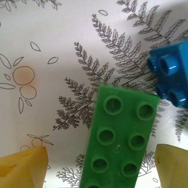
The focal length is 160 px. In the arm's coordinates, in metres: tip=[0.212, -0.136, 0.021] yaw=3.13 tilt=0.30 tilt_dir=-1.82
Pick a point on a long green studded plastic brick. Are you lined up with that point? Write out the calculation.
Long green studded plastic brick: pixel (119, 139)
Spot straight below the gripper: (101, 152)
Error right in the picture ≈ 0.008 m
Error up in the picture ≈ 0.013 m
Picture right, in the arm's axes = (cos(yaw), sin(yaw)) = (cos(3.13), sin(3.13)) = (-1.000, 0.012)
Picture up, in the arm's axes = (-sin(yaw), cos(yaw)) = (-0.012, -1.000)
Move = error right * picture right + error up * picture up = 0.008 * (-1.000, 0.012) + 0.013 * (-0.012, -1.000) = (-0.008, -0.013) m
Target = tip + move = (0.212, -0.136) + (-0.008, -0.013) = (0.204, -0.149) m
Distance to move = sqrt((-0.008)^2 + (-0.013)^2) = 0.015 m
Lined up (within 0.02 m)? 0.015 < 0.02, so yes
